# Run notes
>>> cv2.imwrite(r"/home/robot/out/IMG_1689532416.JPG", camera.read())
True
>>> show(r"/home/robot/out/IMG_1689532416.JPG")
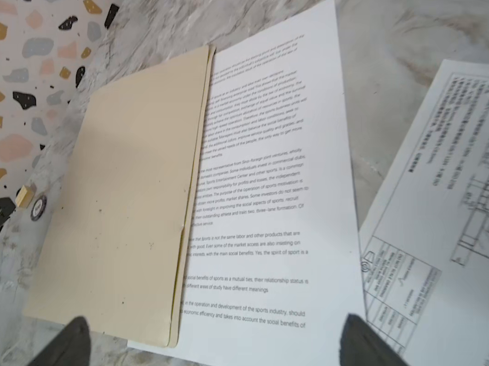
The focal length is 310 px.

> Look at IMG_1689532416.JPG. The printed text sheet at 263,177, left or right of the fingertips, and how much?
Right 43 millimetres.
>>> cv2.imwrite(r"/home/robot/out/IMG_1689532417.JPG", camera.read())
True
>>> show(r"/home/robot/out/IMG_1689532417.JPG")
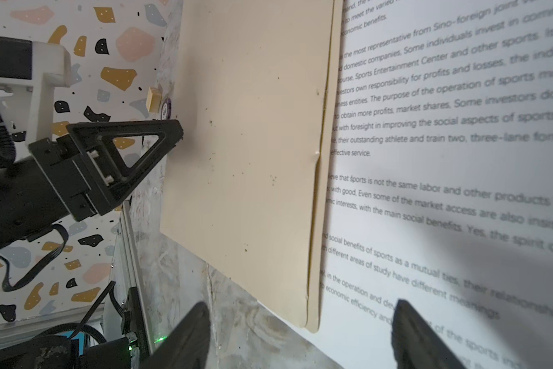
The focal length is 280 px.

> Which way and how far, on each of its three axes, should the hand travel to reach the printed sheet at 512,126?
Right 73 millimetres, up 54 millimetres, forward 26 millimetres.
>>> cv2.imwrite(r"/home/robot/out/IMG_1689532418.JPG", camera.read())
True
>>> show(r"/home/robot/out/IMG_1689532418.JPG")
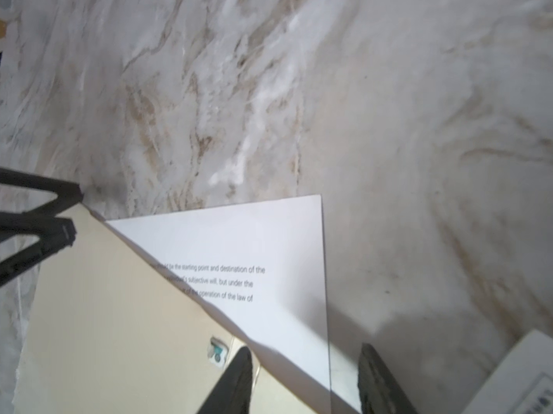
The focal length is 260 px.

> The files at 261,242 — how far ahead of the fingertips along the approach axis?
About 43 millimetres.
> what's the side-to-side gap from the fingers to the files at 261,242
Left 20 millimetres.
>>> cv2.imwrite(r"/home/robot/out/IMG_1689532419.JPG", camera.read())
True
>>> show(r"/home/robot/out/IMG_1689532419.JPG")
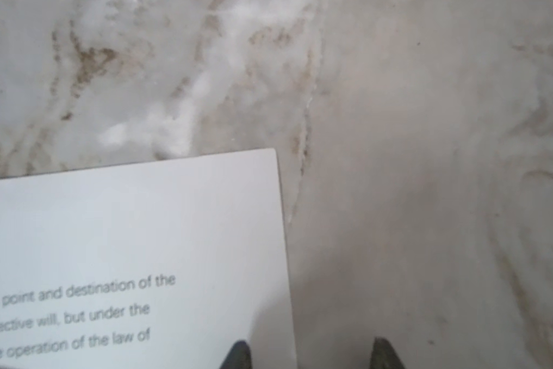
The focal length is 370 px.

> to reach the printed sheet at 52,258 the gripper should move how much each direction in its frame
Left 70 millimetres, up 18 millimetres, forward 16 millimetres.
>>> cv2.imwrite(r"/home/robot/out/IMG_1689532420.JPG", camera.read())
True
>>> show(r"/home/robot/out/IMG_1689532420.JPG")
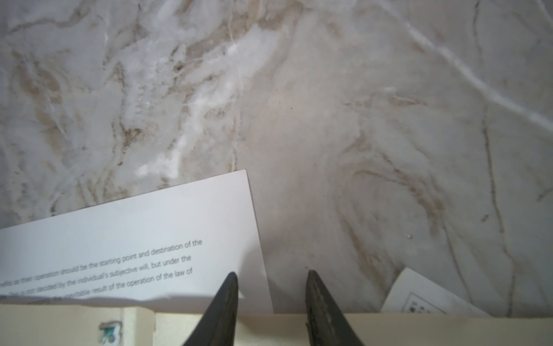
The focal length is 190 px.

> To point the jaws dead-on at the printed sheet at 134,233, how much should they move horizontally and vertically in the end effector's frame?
Left 75 millimetres, up 10 millimetres.
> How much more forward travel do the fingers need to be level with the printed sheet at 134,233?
About 20 millimetres.
